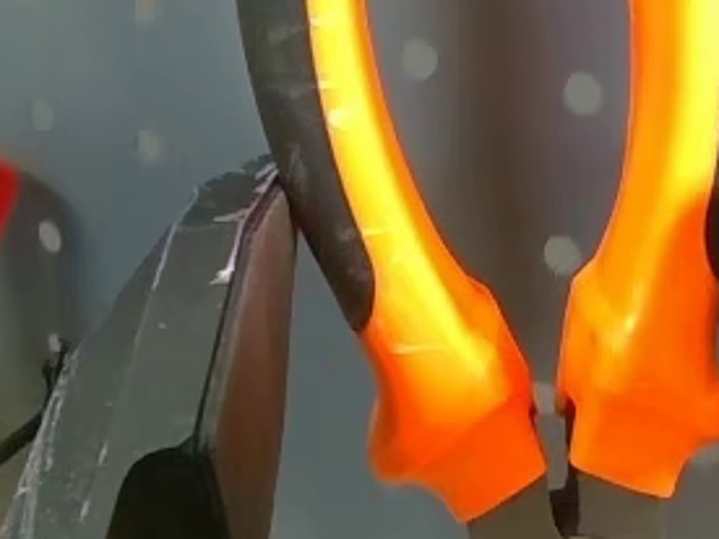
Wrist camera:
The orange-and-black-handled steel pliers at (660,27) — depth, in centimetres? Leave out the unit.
11.5
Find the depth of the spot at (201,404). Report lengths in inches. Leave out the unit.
3.7
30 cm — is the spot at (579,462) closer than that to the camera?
yep
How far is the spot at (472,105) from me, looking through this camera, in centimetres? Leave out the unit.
15.3
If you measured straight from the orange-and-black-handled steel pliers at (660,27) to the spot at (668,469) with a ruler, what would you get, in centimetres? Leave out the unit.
5.4
